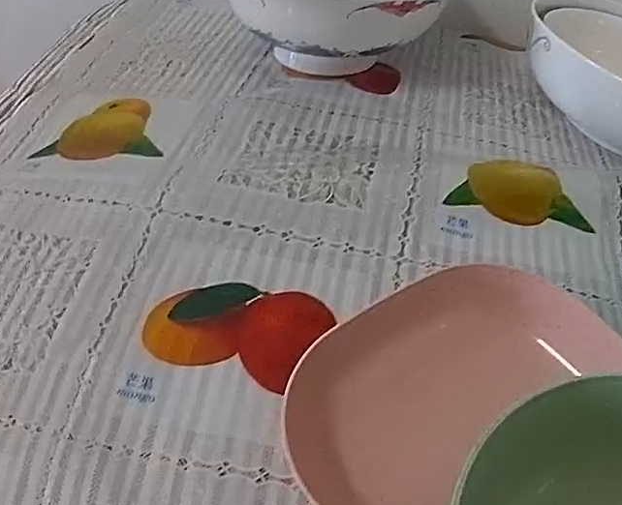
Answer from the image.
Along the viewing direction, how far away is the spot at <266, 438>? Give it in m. About 0.216 meters.
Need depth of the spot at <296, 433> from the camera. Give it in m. Around 0.192 meters.
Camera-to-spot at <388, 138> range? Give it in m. Approximately 0.355 meters.
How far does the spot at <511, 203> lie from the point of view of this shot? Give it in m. Estimated at 0.312 meters.
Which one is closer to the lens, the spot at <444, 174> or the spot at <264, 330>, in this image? The spot at <264, 330>.
